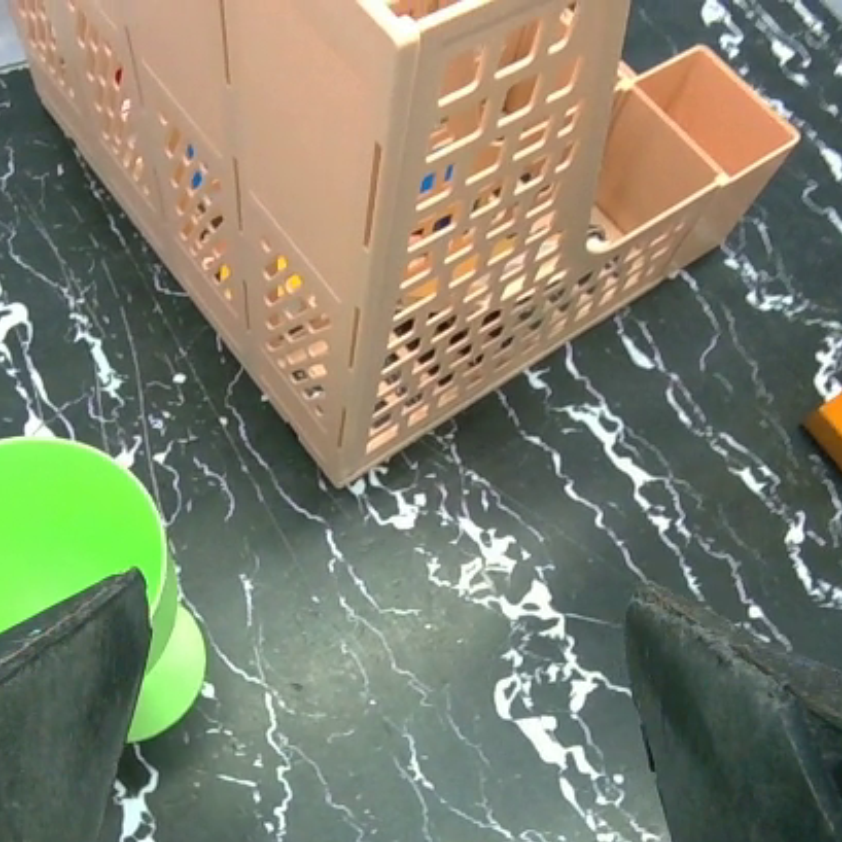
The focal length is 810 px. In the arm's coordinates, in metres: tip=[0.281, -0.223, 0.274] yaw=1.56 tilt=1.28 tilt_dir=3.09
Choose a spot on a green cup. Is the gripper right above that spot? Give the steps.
Green cup: at (25, 519)
Spot straight below the gripper: (312, 751)
Gap right in the image ≈ -0.105 m
Gap up in the image ≈ 0.057 m
Image right, in the arm's axes = (cos(yaw), sin(yaw)) = (cos(1.56), sin(1.56)) = (0.011, 1.000)
Image up, in the arm's axes = (-sin(yaw), cos(yaw)) = (-1.000, 0.011)
Move = gap right · image right + gap up · image up = -0.105 · (0.011, 1.000) + 0.057 · (-1.000, 0.011) = (-0.058, -0.104) m
New position = tip + move = (0.281, -0.223) + (-0.058, -0.104) = (0.223, -0.327) m
Length of the move = √((-0.058)² + (-0.104)²) = 0.119 m
Lined up (within 0.02 m)? 0.119 ≥ 0.02, so no
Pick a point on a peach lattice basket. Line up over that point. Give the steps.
Peach lattice basket: at (400, 194)
Spot straight below the gripper: (312, 751)
Gap right in the image ≈ 0.009 m
Gap up in the image ≈ 0.134 m
Image right, in the arm's axes = (cos(yaw), sin(yaw)) = (cos(1.56), sin(1.56)) = (0.011, 1.000)
Image up, in the arm's axes = (-sin(yaw), cos(yaw)) = (-1.000, 0.011)
Move = gap right · image right + gap up · image up = 0.009 · (0.011, 1.000) + 0.134 · (-1.000, 0.011) = (-0.134, 0.010) m
New position = tip + move = (0.281, -0.223) + (-0.134, 0.010) = (0.147, -0.213) m
Length of the move = √((-0.134)² + 0.010²) = 0.134 m
Lined up before the move (within 0.02 m)? 0.134 ≥ 0.02, so no
